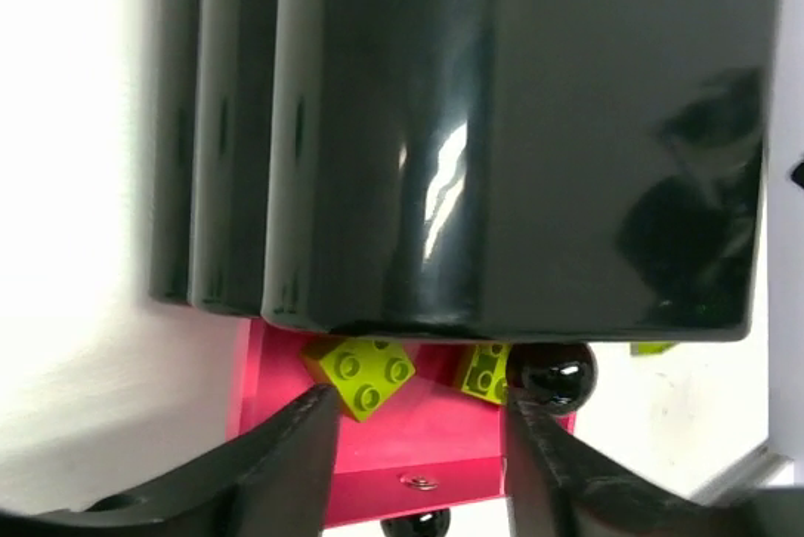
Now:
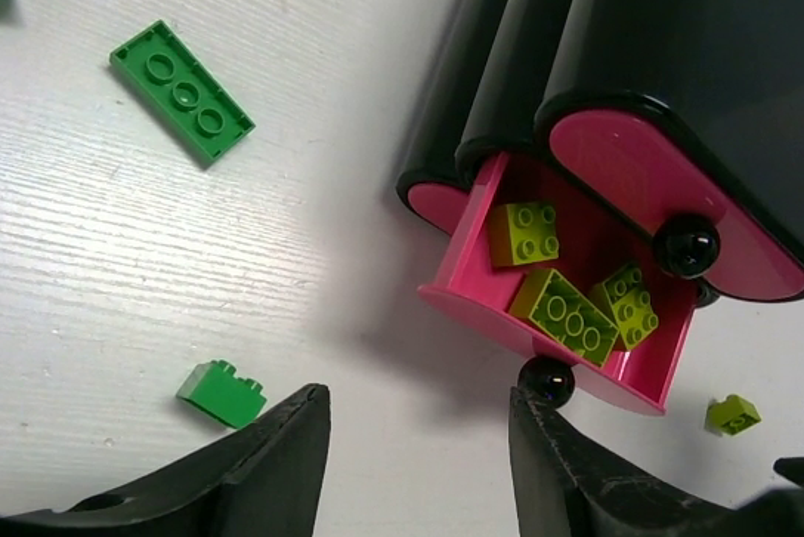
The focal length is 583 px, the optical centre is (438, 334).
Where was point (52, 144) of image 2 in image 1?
out of view
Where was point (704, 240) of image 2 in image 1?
[571, 369]
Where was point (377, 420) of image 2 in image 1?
out of view
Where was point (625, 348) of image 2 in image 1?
hidden
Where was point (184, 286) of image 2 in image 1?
out of view
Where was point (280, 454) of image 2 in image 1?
on the gripper
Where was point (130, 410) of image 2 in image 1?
out of view
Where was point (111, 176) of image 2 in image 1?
out of view
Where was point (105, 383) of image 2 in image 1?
out of view
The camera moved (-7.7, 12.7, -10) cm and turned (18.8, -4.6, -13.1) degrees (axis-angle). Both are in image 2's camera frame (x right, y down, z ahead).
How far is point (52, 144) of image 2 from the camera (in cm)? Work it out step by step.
Same point in image 1: out of view, so can't triangulate
Depth by eye: about 26.2 cm
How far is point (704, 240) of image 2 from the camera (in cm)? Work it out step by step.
Same point in image 1: (571, 369)
Lens distortion: small
Without the rotation = (571, 369) rotated by (-18.8, 4.6, 13.1) degrees = (599, 614)
Shift in y = 614 - 240 = 374 px
Pixels from centre = 614 - 334 = 280 px
Depth = (focal length * move down - pixels from centre * move ahead) / shift = (583 * 12.7 - 280 * (-10)) / 374 = (7404.1 - (-2800)) / 374 = 10204.1 / 374 = 27.3 cm
